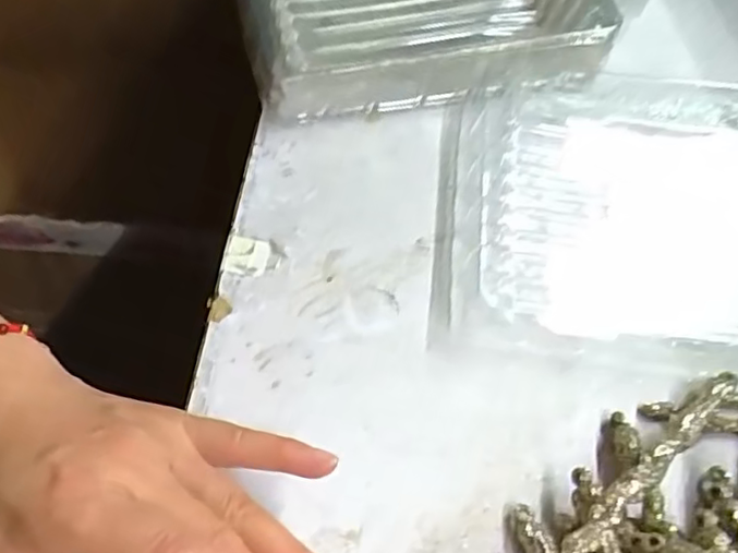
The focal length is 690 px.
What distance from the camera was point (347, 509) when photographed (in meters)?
0.271

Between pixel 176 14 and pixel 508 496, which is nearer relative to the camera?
pixel 508 496

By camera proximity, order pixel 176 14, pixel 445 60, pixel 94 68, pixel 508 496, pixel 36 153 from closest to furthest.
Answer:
pixel 508 496
pixel 445 60
pixel 176 14
pixel 94 68
pixel 36 153

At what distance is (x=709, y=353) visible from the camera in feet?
1.053

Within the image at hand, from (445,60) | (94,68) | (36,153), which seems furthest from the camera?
(36,153)

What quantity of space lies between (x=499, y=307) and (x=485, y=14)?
0.594ft

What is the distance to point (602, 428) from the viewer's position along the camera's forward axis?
0.301 metres

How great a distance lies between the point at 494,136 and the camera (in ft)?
1.198

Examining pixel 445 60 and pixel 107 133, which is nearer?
pixel 445 60

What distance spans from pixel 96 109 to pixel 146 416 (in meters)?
0.618

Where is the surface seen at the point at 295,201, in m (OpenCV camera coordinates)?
(-0.037, -0.036, 0.342)

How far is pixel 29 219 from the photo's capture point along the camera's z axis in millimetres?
543

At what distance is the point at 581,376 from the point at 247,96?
48.6 centimetres

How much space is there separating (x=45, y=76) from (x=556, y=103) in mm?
633

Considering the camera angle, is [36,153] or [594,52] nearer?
[594,52]

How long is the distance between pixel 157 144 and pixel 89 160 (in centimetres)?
11.2

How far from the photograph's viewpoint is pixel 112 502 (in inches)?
8.28

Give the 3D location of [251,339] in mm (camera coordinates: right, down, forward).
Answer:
(-53, 29, 301)

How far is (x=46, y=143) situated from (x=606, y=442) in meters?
0.774

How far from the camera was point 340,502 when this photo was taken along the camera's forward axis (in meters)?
0.272

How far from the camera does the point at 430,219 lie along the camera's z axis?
34.3cm

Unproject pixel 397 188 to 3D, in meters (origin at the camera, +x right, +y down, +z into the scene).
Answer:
(0.012, -0.043, 0.353)

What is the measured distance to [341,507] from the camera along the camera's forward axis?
27.1cm
